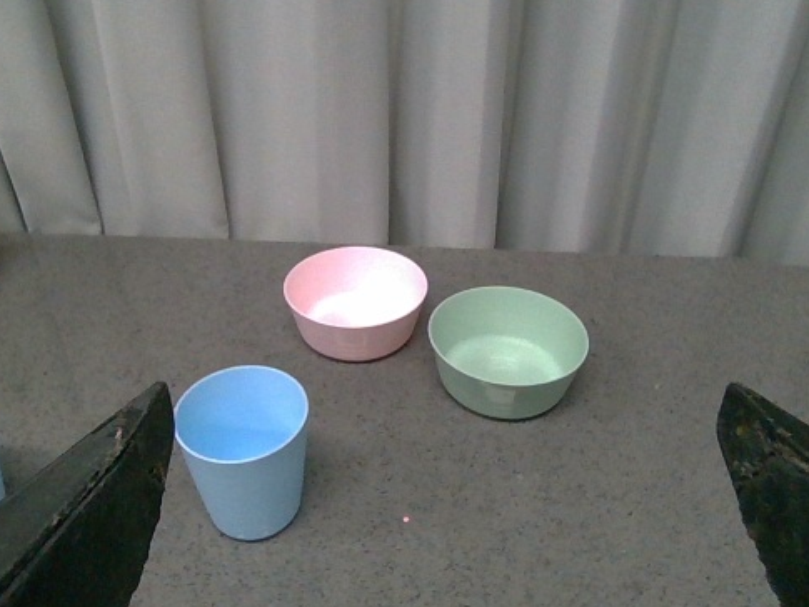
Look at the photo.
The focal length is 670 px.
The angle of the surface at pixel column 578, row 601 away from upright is 90 deg.
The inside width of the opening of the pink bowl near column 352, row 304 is 5 inches.
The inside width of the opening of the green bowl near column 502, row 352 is 4 inches.
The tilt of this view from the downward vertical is 55 deg.
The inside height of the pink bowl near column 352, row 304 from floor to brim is 2 inches.
